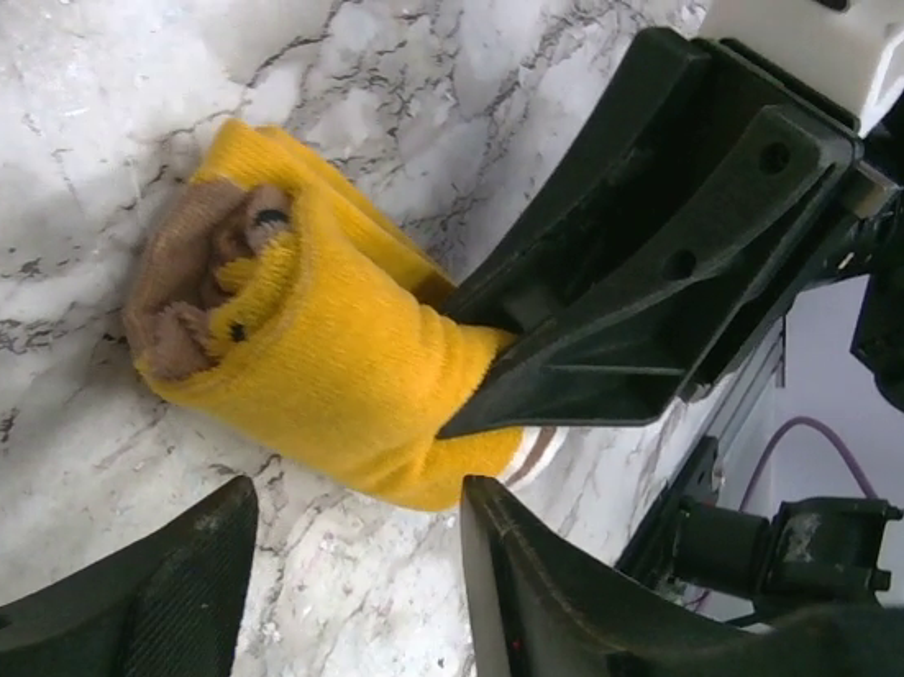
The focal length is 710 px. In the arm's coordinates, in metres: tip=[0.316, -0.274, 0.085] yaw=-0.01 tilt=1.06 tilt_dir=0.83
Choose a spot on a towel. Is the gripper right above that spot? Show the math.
Towel: pixel (291, 335)
Spot straight below the gripper: (164, 443)
Offset right in the image ~ 0.001 m
Offset up in the image ~ 0.031 m
Image right, in the arm's axes = (cos(yaw), sin(yaw)) = (cos(-0.01), sin(-0.01)) = (1.000, -0.010)
Image up, in the arm's axes = (-sin(yaw), cos(yaw)) = (0.010, 1.000)
Move = offset right * image right + offset up * image up = 0.001 * (1.000, -0.010) + 0.031 * (0.010, 1.000) = (0.001, 0.031) m
New position = tip + move = (0.316, -0.274) + (0.001, 0.031) = (0.317, -0.243) m
Length of the move = sqrt(0.001**2 + 0.031**2) = 0.031 m
Lined up (within 0.02 m)? 0.031 >= 0.02, so no
